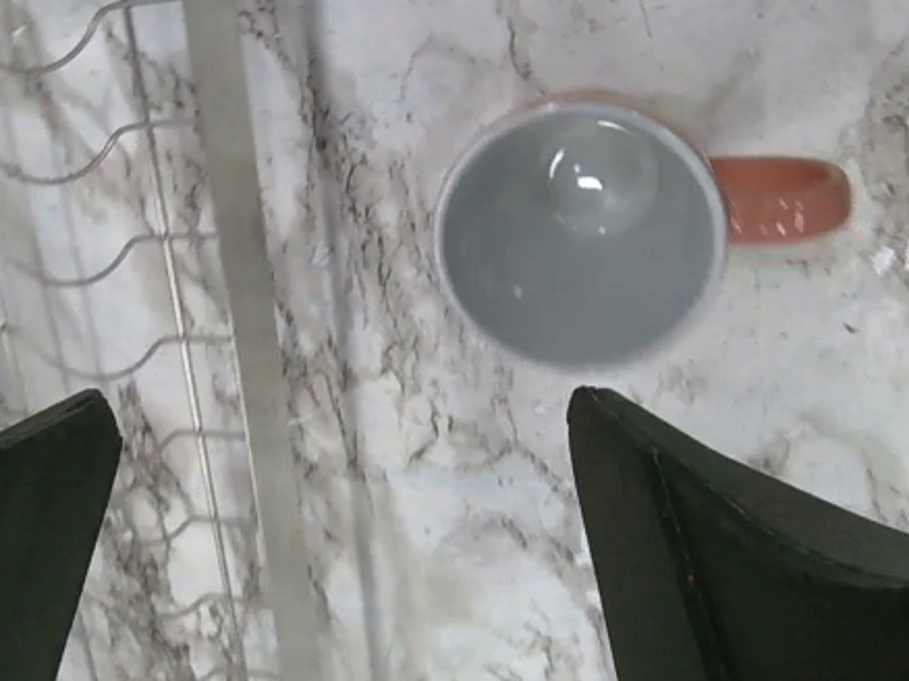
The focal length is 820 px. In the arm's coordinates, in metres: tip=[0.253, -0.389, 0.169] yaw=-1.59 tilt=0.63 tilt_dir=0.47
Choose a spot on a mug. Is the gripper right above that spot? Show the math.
Mug: at (584, 225)
Going straight down, the gripper lands at: (434, 297)
Offset right in the image ≈ 0.035 m
Offset up in the image ≈ 0.017 m
Image right, in the arm's axes = (cos(yaw), sin(yaw)) = (cos(-1.59), sin(-1.59)) = (-0.019, -1.000)
Image up, in the arm's axes = (-sin(yaw), cos(yaw)) = (1.000, -0.019)
Move = offset right * image right + offset up * image up = 0.035 * (-0.019, -1.000) + 0.017 * (1.000, -0.019) = (0.016, -0.035) m
New position = tip + move = (0.253, -0.389) + (0.016, -0.035) = (0.269, -0.424) m
Length of the move = sqrt(0.016^2 + (-0.035)^2) = 0.038 m
Lined up (within 0.02 m)? 0.038 >= 0.02, so no
